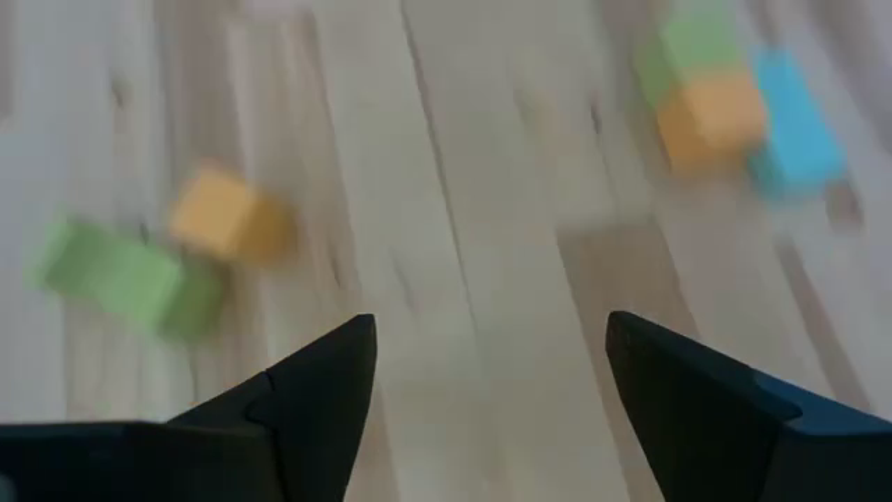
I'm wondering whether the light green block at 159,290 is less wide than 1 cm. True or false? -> false
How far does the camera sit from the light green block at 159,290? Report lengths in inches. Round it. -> 7 in
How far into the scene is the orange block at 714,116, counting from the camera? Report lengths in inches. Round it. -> 7 in
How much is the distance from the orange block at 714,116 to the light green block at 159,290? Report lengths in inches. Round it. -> 9 in
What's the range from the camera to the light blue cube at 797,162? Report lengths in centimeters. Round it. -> 18 cm
